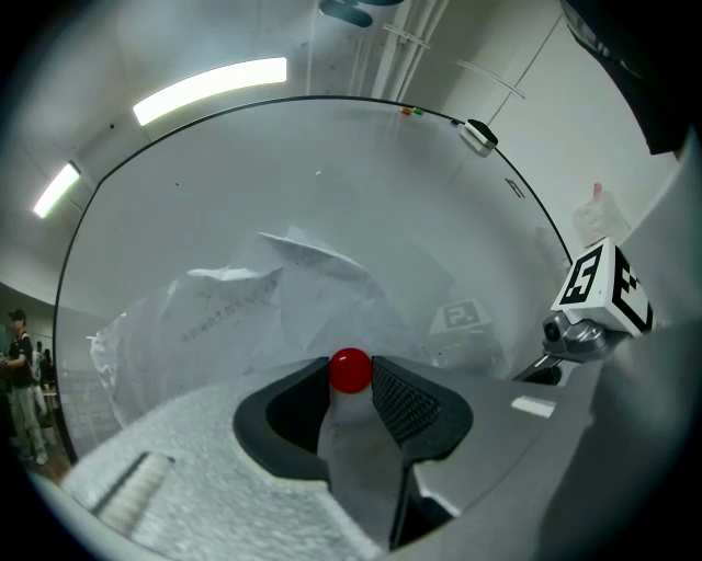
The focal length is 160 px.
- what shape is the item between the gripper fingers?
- It looks round, like a ball.
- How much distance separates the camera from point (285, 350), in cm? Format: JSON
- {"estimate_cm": 10.2}
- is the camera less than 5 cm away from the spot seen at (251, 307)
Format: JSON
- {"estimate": false}
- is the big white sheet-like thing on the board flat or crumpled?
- It's crumpled and creased.
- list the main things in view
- gripper fingers, red ball, whiteboard, crumpled white sheet, block with black-and-white markers, ceiling lights, people in the background
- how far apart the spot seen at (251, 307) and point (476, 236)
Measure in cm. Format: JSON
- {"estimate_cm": 24.6}
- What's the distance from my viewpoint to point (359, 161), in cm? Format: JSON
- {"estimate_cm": 18.6}
